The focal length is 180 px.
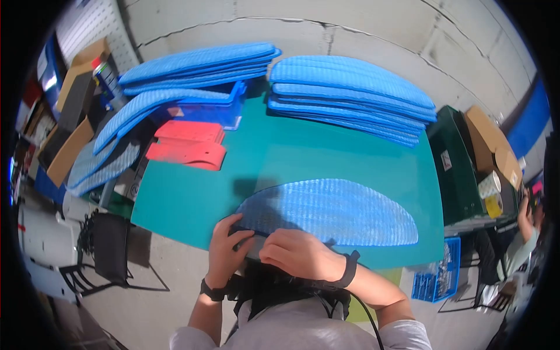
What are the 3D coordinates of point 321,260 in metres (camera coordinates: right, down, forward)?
(0.056, 0.126, 0.246)

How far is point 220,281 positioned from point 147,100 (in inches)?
18.36

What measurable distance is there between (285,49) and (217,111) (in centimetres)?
30.5

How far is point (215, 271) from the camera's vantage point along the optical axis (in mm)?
305

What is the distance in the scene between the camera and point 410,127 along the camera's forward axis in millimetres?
473

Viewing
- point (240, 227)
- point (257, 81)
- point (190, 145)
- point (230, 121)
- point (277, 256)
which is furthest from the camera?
point (257, 81)

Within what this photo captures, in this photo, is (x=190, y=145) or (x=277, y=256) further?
(x=190, y=145)

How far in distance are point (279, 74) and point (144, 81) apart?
43.1cm

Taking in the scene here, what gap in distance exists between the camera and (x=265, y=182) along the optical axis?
1.500 ft

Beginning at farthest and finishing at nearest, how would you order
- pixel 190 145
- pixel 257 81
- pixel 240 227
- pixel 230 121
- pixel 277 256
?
pixel 257 81, pixel 230 121, pixel 190 145, pixel 240 227, pixel 277 256

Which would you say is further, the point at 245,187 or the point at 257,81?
the point at 257,81

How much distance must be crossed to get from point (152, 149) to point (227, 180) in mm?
290

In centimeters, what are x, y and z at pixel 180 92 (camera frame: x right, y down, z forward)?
(-27.4, -22.2, 37.6)

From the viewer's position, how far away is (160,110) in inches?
17.75

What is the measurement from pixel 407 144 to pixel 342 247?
42.9cm

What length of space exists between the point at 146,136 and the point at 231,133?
401 millimetres

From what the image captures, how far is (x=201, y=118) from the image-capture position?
1.511 ft

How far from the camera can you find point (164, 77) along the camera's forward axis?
1.233 feet

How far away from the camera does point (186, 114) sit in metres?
0.46

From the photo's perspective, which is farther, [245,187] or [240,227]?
[245,187]

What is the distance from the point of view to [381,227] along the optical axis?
1.297 ft

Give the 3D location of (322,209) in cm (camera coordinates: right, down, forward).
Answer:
(8.8, 7.8, 41.3)

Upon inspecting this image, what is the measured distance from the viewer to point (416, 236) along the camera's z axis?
1.269 ft
